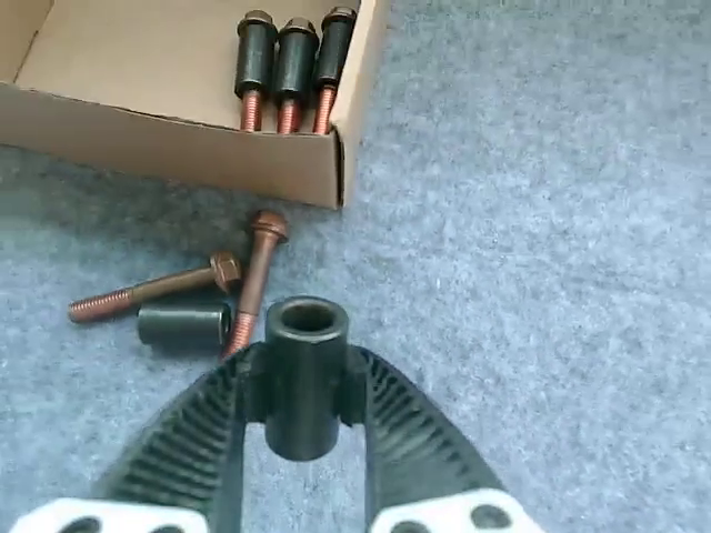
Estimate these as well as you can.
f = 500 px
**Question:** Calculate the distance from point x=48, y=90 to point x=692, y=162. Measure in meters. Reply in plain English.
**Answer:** The segment joining point x=48, y=90 and point x=692, y=162 has a length of 0.320 metres.

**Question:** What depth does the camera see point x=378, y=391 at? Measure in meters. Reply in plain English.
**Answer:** Point x=378, y=391 appears at a camera distance of 0.107 metres.

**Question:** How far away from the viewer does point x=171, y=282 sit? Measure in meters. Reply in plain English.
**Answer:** The scene depth at point x=171, y=282 is 0.214 metres.

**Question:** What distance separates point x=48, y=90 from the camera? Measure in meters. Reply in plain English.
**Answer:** The z-distance from the camera to point x=48, y=90 is 0.253 metres.

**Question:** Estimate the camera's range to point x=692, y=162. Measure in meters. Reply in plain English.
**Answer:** The scene depth at point x=692, y=162 is 0.242 metres.

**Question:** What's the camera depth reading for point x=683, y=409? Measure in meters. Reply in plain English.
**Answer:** Point x=683, y=409 has a depth from the camera of 0.208 metres.

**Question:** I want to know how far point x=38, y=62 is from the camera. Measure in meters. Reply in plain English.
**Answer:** Seen from the camera, point x=38, y=62 lies at a depth of 0.255 metres.

